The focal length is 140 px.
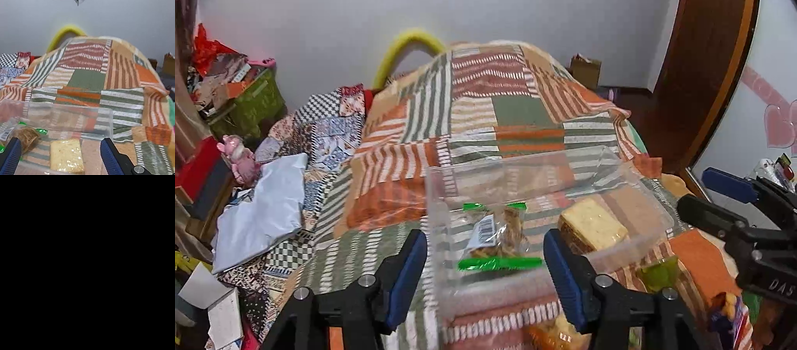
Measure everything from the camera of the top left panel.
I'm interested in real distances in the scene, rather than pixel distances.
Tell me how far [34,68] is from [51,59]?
8.2 cm

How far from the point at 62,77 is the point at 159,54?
1.42 metres

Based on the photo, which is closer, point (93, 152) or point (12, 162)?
point (12, 162)

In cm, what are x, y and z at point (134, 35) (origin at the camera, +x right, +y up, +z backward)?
(51.1, 54.6, -141.5)

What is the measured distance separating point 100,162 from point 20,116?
9.49 inches

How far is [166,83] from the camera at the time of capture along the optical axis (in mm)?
1276

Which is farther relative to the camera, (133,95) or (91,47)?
(91,47)

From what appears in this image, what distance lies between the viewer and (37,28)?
1.43 meters

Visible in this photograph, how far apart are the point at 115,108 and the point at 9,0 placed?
1.61m

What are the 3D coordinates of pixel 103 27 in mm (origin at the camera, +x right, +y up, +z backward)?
(187, 615, -1400)

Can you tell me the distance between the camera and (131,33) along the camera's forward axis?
1.40 meters

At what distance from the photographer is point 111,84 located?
1.490 feet

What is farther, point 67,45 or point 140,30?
point 140,30

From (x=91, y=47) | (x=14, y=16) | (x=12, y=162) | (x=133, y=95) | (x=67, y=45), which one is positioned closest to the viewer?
(x=12, y=162)

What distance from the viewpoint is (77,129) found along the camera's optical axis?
12.98 inches

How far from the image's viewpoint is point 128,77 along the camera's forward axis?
1.613ft

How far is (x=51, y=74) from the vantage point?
1.615 ft

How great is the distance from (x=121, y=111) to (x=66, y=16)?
1.30 metres

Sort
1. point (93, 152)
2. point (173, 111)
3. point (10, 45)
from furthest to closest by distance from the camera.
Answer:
point (10, 45) → point (173, 111) → point (93, 152)

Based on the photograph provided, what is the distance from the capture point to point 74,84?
0.44 m

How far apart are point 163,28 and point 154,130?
1421 millimetres

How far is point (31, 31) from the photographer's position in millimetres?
1457

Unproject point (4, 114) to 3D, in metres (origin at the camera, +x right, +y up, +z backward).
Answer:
(-0.200, -0.063, -0.305)
